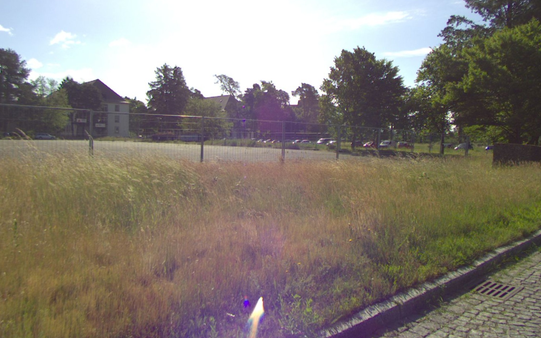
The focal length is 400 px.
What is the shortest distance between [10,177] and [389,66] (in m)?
41.7

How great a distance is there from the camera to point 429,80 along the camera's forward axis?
39192 millimetres

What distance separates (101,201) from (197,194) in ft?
6.80

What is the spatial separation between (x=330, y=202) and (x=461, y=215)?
2053 millimetres

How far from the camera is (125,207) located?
210 inches

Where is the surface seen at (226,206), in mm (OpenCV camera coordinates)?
(-727, 586, 6555)

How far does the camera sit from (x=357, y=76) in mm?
44849

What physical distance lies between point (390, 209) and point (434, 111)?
3365cm

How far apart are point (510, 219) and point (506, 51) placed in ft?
92.7

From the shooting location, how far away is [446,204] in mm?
7406

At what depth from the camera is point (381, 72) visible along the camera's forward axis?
137 ft

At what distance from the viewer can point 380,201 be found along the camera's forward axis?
21.5 feet

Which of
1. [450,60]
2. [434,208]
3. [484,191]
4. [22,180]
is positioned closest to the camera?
[22,180]

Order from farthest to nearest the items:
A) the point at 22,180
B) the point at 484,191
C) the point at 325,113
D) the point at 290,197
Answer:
the point at 325,113
the point at 484,191
the point at 290,197
the point at 22,180

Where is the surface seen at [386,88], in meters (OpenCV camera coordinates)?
(12.09, -8.20, 42.20)

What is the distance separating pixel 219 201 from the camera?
6.79 meters

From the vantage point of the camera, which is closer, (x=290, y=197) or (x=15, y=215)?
(x=15, y=215)

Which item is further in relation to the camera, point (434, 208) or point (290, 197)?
point (290, 197)

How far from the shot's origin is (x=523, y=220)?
729cm

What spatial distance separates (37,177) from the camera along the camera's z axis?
5.74 m

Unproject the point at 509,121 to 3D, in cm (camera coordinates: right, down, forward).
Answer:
(1888, -365, 3288)

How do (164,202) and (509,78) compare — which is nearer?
(164,202)

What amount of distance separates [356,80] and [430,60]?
12338 mm
